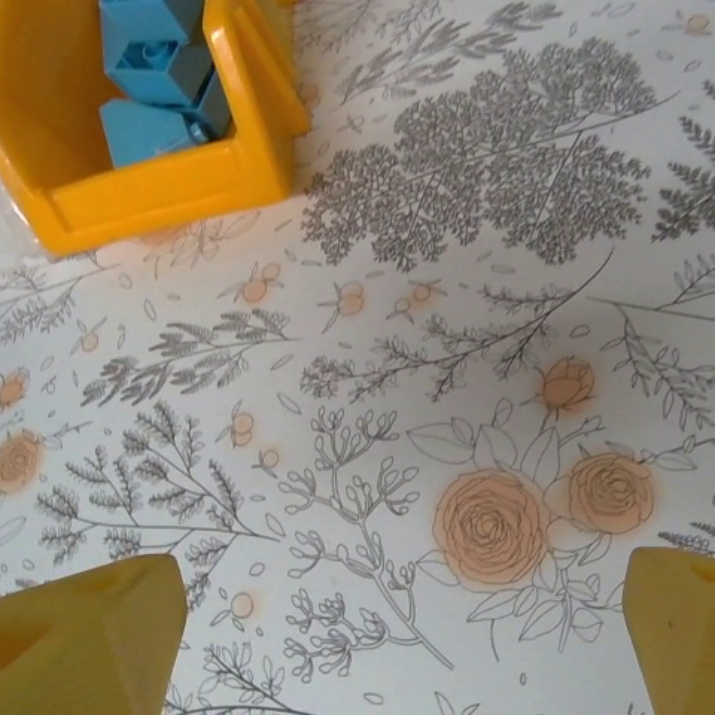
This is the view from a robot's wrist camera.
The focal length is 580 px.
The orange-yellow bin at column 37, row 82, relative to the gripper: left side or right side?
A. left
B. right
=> A
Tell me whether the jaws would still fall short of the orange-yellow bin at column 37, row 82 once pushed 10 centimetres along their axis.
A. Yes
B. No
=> A
